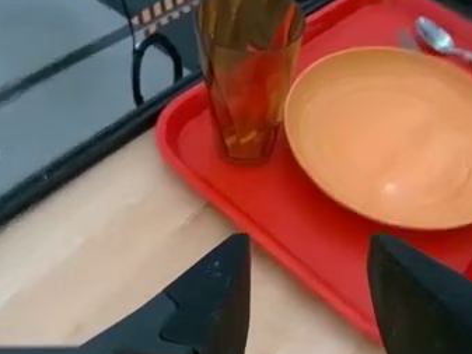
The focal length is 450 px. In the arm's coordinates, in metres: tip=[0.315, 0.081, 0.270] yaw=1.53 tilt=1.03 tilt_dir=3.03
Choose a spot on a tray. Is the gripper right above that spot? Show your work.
Tray: at (306, 230)
Going straight down, the gripper lands: below the image
Offset right in the image: about 0.053 m
Offset up in the image: about 0.175 m
Image right, in the arm's axes = (cos(yaw), sin(yaw)) = (cos(1.53), sin(1.53)) = (0.041, 0.999)
Image up, in the arm's axes = (-sin(yaw), cos(yaw)) = (-0.999, 0.041)
Move = offset right * image right + offset up * image up = 0.053 * (0.041, 0.999) + 0.175 * (-0.999, 0.041) = (-0.173, 0.060) m
Goal = tip + move = (0.315, 0.081) + (-0.173, 0.060) = (0.142, 0.141) m
Length of the move = sqrt((-0.173)^2 + 0.060^2) = 0.183 m
Lined up (within 0.02 m)? 0.183 >= 0.02, so no
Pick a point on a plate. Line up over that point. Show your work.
Plate: at (402, 133)
Going straight down, the gripper lands: below the image
Offset right in the image: about 0.164 m
Offset up in the image: about 0.300 m
Image right, in the arm's axes = (cos(yaw), sin(yaw)) = (cos(1.53), sin(1.53)) = (0.041, 0.999)
Image up, in the arm's axes = (-sin(yaw), cos(yaw)) = (-0.999, 0.041)
Move = offset right * image right + offset up * image up = 0.164 * (0.041, 0.999) + 0.300 * (-0.999, 0.041) = (-0.293, 0.176) m
Goal = tip + move = (0.315, 0.081) + (-0.293, 0.176) = (0.022, 0.257) m
Length of the move = sqrt((-0.293)^2 + 0.176^2) = 0.342 m
Lined up already (within 0.02 m)? 0.342 >= 0.02, so no
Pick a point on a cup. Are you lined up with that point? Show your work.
Cup: at (250, 18)
Going straight down, the gripper lands: below the image
Offset right in the image: about -0.015 m
Offset up in the image: about 0.305 m
Image right, in the arm's axes = (cos(yaw), sin(yaw)) = (cos(1.53), sin(1.53)) = (0.041, 0.999)
Image up, in the arm's axes = (-sin(yaw), cos(yaw)) = (-0.999, 0.041)
Move = offset right * image right + offset up * image up = -0.015 * (0.041, 0.999) + 0.305 * (-0.999, 0.041) = (-0.305, -0.002) m
Goal = tip + move = (0.315, 0.081) + (-0.305, -0.002) = (0.010, 0.079) m
Length of the move = sqrt((-0.305)^2 + (-0.002)^2) = 0.305 m
Lined up (within 0.02 m)? 0.305 >= 0.02, so no
